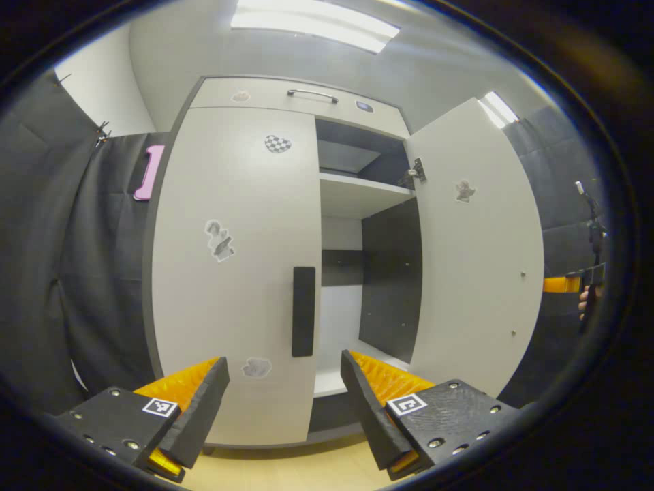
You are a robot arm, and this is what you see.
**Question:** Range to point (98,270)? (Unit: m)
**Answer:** Approx. 0.449 meters.

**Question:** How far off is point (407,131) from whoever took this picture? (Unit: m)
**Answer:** Approx. 0.473 meters.

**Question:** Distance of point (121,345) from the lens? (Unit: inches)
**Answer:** Approx. 17.8 inches.

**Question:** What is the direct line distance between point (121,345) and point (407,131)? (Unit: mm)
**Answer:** Approx. 1235 millimeters.

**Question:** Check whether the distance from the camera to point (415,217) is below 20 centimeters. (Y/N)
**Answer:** N.

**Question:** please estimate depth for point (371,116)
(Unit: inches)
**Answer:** Approx. 17.2 inches.

